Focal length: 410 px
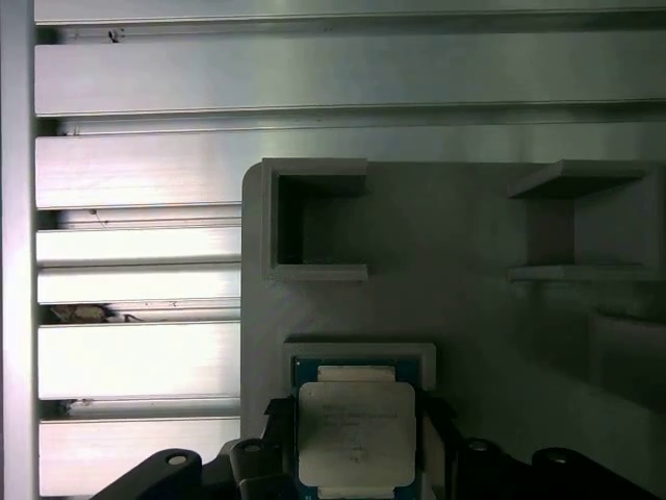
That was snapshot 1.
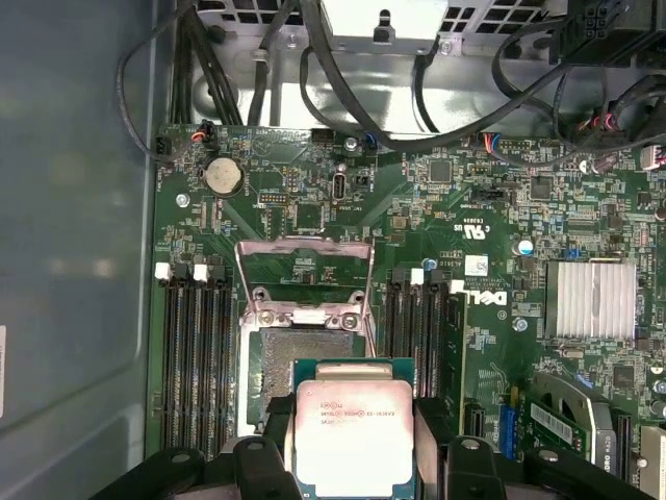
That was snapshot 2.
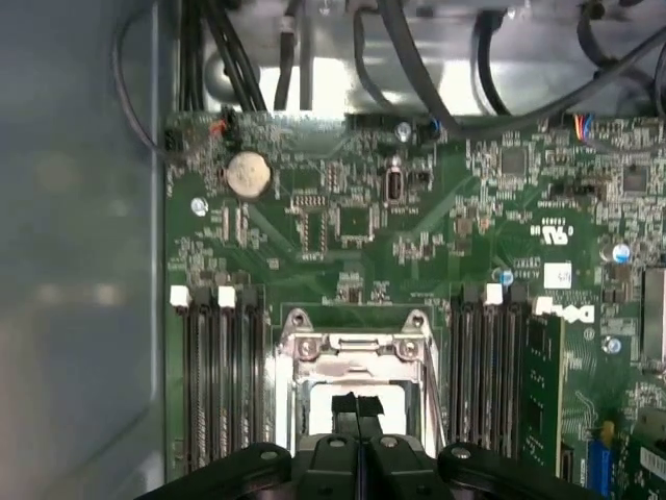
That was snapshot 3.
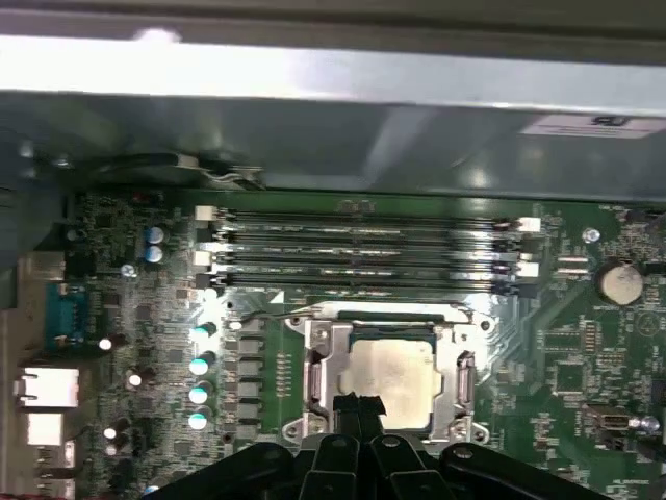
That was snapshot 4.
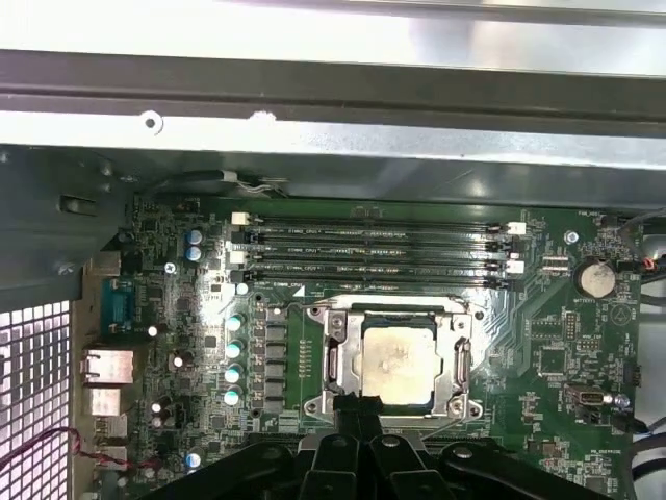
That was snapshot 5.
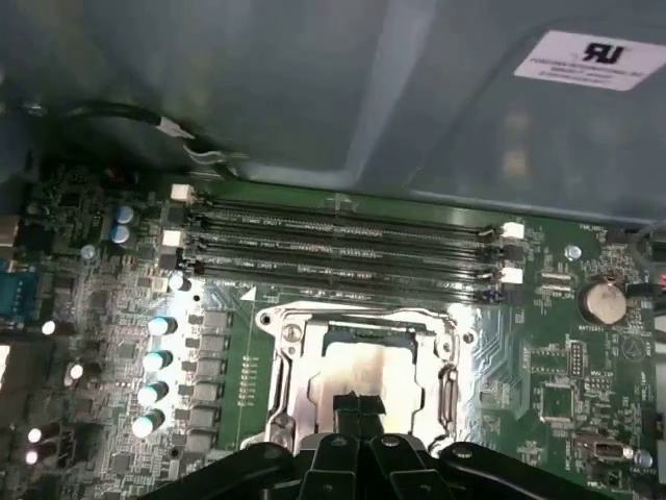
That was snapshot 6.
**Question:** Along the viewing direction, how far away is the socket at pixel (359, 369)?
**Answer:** Depth: 0.181 m.

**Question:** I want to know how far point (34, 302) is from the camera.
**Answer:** Depth: 0.181 m.

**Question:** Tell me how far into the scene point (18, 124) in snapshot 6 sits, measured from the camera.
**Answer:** 0.140 m from the camera.

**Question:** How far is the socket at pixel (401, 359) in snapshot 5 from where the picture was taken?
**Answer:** About 0.231 m.

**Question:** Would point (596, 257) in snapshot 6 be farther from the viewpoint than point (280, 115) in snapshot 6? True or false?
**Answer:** True

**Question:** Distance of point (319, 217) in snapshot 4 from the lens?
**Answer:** It's about 0.204 m away.

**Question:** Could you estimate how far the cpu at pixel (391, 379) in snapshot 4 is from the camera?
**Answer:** Roughly 0.199 m.

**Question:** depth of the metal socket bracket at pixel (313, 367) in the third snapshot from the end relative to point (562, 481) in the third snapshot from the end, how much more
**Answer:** The metal socket bracket at pixel (313, 367) in the third snapshot from the end sits 0.106 m further back.

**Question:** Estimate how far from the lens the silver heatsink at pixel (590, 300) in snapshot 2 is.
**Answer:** The camera is 0.226 m from the silver heatsink at pixel (590, 300) in snapshot 2.

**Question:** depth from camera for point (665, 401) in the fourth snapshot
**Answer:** Roughly 0.209 m from the viewpoint.

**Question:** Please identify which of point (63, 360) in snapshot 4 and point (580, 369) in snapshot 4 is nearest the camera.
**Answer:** point (63, 360) in snapshot 4

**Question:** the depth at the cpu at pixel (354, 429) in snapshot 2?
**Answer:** 0.143 m or so.

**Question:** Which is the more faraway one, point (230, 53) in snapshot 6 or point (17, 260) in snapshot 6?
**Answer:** Point (17, 260) in snapshot 6 sits farther back.

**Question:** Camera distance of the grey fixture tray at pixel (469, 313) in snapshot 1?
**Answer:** The depth is 0.166 m.

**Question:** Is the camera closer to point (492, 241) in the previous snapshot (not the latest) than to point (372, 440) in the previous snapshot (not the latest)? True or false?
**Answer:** False

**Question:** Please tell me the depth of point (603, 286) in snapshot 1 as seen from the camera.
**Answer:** The camera is 0.167 m from point (603, 286) in snapshot 1.

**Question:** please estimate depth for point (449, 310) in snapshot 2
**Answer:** It's about 0.224 m away.

